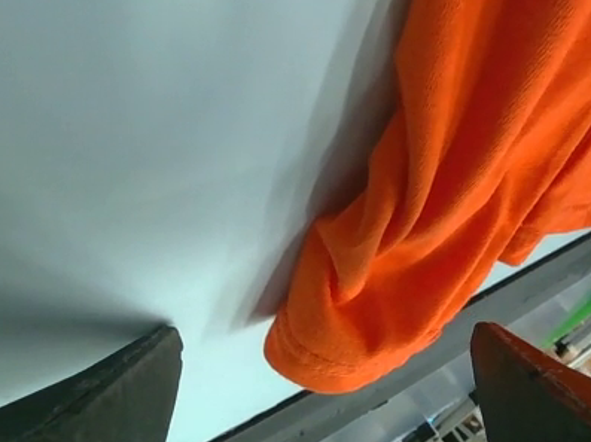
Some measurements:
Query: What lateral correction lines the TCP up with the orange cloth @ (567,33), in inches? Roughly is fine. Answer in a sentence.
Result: The lateral move that lines the hand up with the orange cloth @ (567,33) is 2 inches to the right.
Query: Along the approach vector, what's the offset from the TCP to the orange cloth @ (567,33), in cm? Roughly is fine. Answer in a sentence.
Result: The axial distance from the jaws to the orange cloth @ (567,33) is 2 centimeters.
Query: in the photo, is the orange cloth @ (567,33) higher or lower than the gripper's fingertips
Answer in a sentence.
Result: In the photo, the orange cloth @ (567,33) appears higher than the gripper's fingertips.
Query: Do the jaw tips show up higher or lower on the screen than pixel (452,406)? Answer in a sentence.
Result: The jaw tips are higher in the image.
